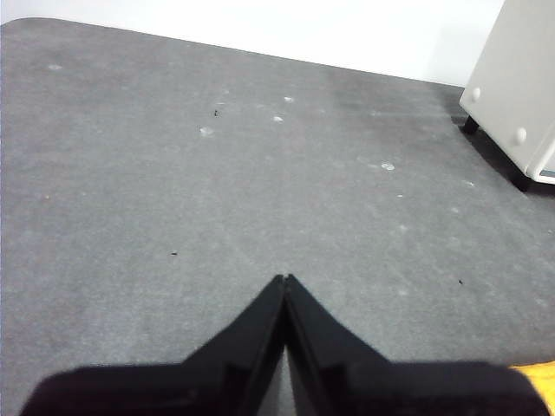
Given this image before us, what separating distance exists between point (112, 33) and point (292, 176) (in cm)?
45.6

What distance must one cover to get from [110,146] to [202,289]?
7.62 inches

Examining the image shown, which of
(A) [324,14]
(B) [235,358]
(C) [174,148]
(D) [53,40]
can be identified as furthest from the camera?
(A) [324,14]

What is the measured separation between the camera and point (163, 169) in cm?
35.9

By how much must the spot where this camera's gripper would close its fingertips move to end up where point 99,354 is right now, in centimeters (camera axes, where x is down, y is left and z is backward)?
(4.9, 10.0, -8.9)

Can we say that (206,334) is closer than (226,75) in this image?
Yes

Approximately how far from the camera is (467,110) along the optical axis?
1.788ft

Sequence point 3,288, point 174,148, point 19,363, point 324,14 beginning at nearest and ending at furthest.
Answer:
point 19,363
point 3,288
point 174,148
point 324,14

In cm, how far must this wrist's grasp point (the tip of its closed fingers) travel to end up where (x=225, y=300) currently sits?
14.0

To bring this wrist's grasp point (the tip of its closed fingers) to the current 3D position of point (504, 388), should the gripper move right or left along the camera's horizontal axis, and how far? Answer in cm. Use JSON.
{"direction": "right", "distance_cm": 2.8}

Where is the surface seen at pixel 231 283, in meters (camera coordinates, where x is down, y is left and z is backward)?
(0.051, 0.036, -0.267)

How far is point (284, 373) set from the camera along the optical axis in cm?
22.2

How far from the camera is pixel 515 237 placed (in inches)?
14.60

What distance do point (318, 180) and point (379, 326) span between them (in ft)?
0.56

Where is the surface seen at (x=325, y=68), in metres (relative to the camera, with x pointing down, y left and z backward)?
(-0.246, -0.073, -0.694)

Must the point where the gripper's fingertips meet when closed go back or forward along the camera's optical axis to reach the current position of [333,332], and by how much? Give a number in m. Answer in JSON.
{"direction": "back", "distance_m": 0.033}

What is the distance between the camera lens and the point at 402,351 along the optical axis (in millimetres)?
247

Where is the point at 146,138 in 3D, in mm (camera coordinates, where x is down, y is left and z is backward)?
(-71, 139, -397)

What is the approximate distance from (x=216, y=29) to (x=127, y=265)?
0.54m

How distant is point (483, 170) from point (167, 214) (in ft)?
1.22

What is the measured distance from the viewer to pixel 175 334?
0.752 feet

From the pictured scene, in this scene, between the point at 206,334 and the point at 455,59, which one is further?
the point at 455,59

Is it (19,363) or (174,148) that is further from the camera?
(174,148)

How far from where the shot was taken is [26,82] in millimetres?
448

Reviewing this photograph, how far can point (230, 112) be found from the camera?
48.2cm

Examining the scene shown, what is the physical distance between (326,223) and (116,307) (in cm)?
17.7

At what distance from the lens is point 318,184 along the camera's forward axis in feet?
1.27
